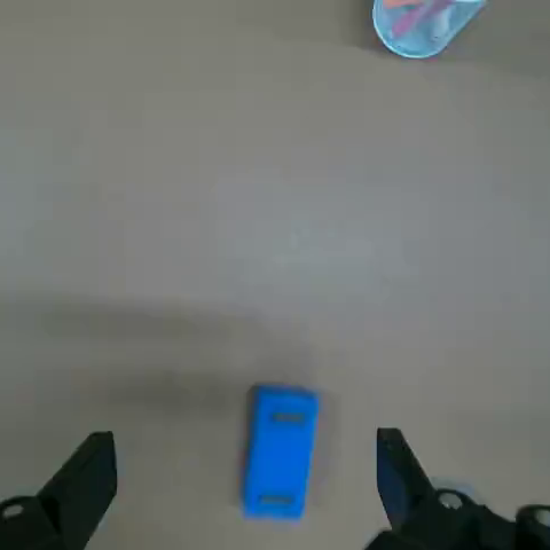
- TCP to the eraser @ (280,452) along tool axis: 209 millimetres
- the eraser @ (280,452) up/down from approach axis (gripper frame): 120 millimetres down
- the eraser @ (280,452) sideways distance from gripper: 13 millimetres to the right
